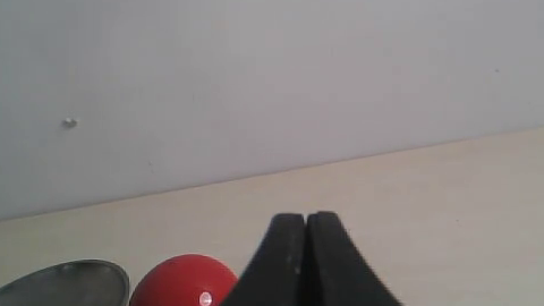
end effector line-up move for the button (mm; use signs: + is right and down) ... (-86, 208)
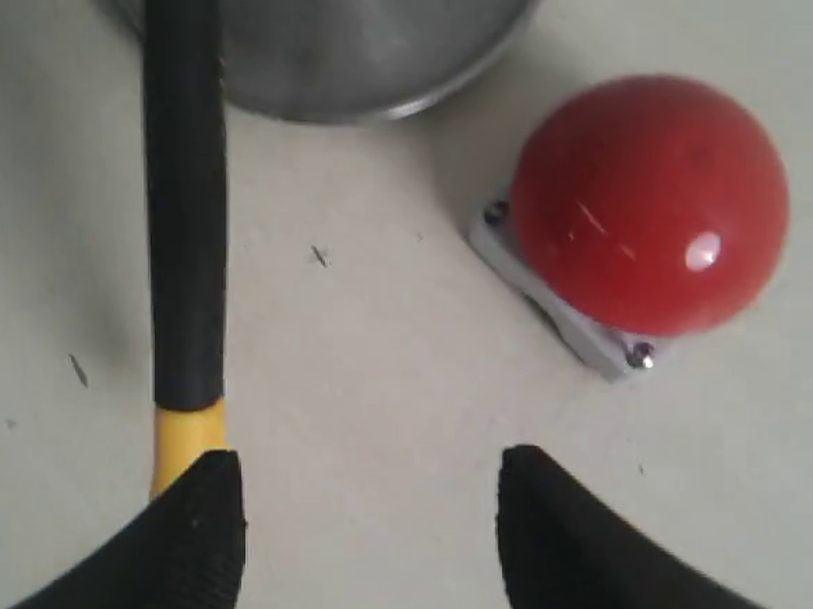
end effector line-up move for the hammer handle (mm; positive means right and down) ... (-48, -35)
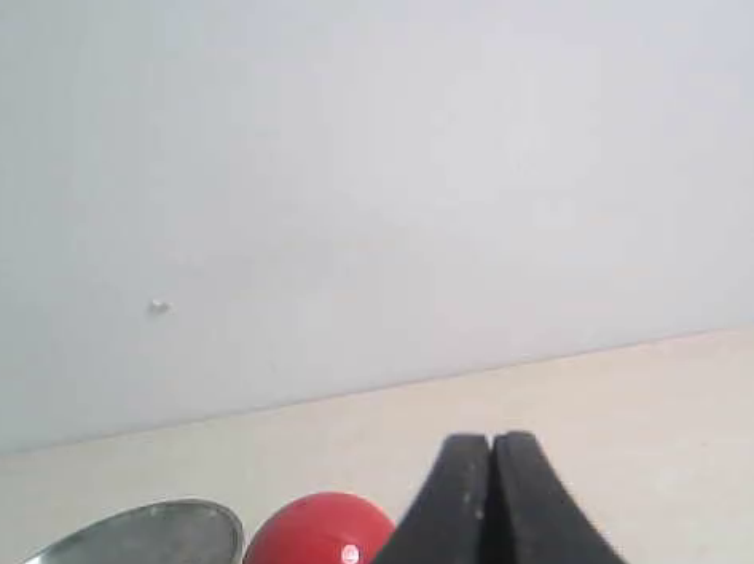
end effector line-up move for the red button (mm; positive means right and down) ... (-87, 209)
